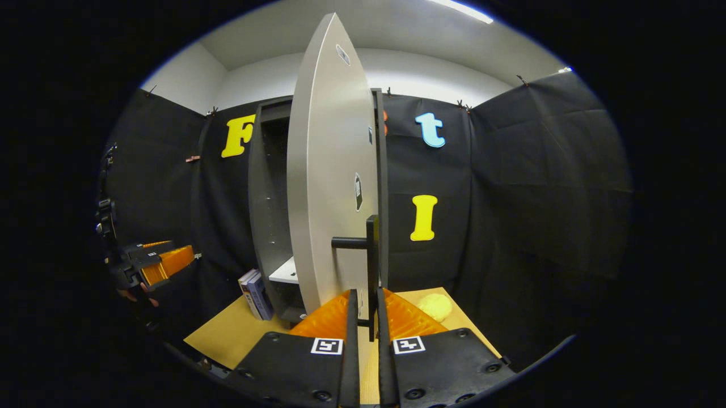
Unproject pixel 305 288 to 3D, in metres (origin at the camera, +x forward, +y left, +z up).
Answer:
(0.101, 0.037, -0.058)

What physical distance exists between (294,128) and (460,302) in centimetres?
126.2

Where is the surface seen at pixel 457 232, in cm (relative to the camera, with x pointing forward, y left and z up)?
(100.3, -57.2, -16.5)

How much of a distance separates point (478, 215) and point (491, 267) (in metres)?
0.34

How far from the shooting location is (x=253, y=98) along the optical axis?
0.75 m

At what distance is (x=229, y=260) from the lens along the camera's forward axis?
709 mm

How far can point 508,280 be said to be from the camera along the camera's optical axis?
0.57 meters

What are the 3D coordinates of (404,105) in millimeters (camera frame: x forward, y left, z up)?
(929, -249, 717)

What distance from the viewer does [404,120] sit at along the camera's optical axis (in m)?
0.93

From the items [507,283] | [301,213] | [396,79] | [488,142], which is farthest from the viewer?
[396,79]

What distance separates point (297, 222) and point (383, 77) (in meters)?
1.33

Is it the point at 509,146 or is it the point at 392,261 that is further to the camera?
the point at 392,261

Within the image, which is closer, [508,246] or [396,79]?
[508,246]

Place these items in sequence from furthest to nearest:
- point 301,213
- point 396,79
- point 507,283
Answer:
point 396,79, point 507,283, point 301,213

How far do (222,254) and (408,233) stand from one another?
102.8 cm

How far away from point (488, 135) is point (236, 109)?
140.7 cm

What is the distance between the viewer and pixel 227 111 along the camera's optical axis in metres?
0.66

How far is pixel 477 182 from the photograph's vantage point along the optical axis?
89.7 centimetres

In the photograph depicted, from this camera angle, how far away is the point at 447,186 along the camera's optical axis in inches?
38.42

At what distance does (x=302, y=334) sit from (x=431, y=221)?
1.03m

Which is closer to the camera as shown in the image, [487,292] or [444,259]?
[487,292]

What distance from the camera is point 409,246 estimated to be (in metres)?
1.02

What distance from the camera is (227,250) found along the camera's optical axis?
0.71 meters
